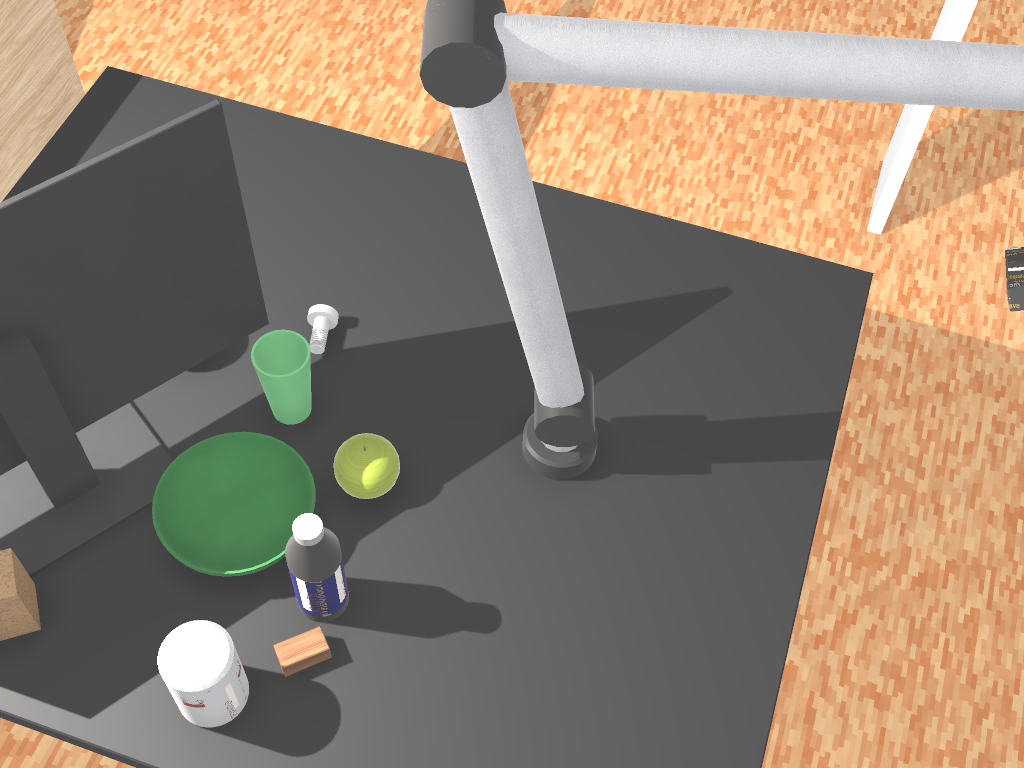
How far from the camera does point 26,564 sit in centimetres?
136.9

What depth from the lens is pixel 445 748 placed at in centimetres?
127.9

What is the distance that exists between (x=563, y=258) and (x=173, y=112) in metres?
0.611

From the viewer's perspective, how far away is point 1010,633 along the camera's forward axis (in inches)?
92.91

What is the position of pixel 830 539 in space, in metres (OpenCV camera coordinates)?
(0.630, 0.308, 2.461)

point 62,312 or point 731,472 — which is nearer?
point 62,312

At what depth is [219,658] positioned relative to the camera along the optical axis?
1210mm

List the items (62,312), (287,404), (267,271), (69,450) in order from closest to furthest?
(62,312), (69,450), (287,404), (267,271)

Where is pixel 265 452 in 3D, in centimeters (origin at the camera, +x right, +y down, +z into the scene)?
(-28.4, 7.9, 143.6)

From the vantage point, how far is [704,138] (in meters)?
3.081

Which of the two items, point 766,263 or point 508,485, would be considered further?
point 766,263

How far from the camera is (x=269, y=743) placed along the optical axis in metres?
1.276

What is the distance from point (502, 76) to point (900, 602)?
5.717ft

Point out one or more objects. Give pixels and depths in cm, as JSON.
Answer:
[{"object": "bottle", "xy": [316, 569], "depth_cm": 125.2}, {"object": "bowl", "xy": [232, 503], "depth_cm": 142.6}]

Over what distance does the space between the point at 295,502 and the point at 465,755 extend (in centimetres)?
34.7

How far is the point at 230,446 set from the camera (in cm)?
143.3

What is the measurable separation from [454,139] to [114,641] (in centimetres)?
195.0

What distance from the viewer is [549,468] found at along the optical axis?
56.76 inches
